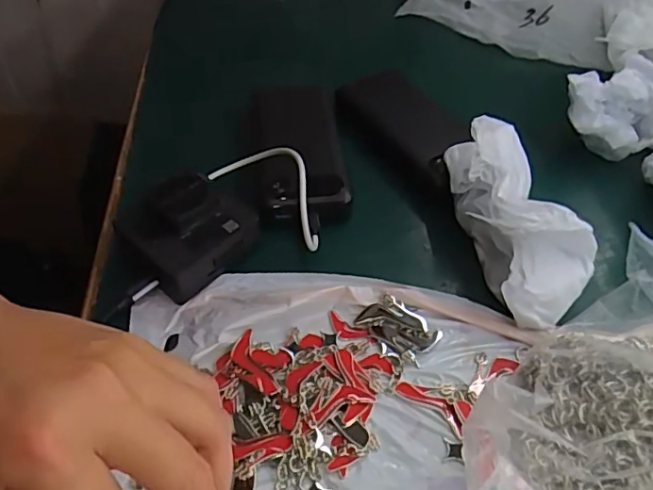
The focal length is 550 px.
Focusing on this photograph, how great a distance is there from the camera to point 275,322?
364 millimetres

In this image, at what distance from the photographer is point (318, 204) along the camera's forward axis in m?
0.416

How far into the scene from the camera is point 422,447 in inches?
12.53

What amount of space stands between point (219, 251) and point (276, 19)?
66.6 centimetres

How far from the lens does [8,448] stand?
157 mm

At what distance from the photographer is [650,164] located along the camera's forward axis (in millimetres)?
448

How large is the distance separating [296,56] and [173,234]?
2.219 feet

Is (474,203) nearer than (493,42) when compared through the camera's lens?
Yes

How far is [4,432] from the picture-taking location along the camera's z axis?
15.9cm

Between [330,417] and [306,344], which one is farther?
[306,344]

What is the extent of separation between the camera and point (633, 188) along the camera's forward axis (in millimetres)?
479

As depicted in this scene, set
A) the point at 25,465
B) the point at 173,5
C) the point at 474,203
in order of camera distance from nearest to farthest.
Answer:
the point at 25,465, the point at 474,203, the point at 173,5

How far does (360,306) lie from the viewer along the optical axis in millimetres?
374

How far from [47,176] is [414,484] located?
0.691 meters

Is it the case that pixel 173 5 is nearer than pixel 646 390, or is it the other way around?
pixel 646 390

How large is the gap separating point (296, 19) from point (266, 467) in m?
0.775

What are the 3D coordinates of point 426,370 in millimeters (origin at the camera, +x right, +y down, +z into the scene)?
(62, 79, 347)

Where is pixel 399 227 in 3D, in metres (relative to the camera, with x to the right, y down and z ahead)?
(0.058, -0.014, 0.438)

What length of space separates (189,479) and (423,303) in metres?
0.224

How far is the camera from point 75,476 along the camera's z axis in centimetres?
16.3

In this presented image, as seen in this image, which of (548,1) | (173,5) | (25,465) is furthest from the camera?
(173,5)

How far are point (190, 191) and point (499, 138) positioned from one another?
0.722 ft

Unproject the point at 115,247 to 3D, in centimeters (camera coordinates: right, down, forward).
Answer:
(-14.7, 0.2, 38.4)
